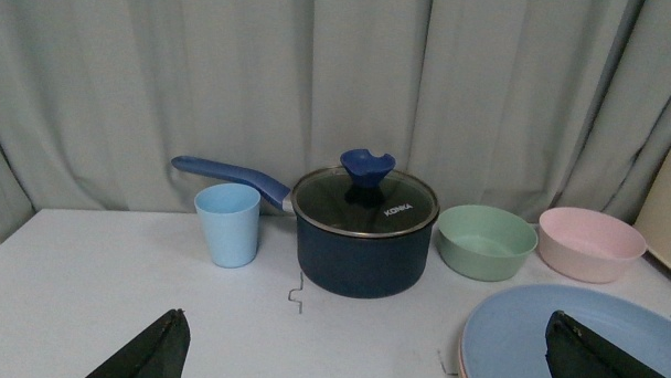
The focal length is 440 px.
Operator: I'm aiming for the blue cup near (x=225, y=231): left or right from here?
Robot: Left
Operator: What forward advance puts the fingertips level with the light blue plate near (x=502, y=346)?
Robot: Approx. 22.7 centimeters
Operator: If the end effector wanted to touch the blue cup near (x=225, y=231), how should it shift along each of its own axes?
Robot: 11.3 centimeters left, then 19.3 centimeters down, then 35.2 centimeters forward
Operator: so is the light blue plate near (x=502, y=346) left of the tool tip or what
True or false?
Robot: False
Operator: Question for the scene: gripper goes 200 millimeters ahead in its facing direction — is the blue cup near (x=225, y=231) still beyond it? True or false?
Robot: True
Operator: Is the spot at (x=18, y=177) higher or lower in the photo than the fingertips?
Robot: Higher
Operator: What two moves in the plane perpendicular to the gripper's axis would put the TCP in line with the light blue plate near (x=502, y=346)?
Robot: 17.0 centimeters right, then 24.6 centimeters down
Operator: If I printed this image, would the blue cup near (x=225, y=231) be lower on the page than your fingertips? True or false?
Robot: False
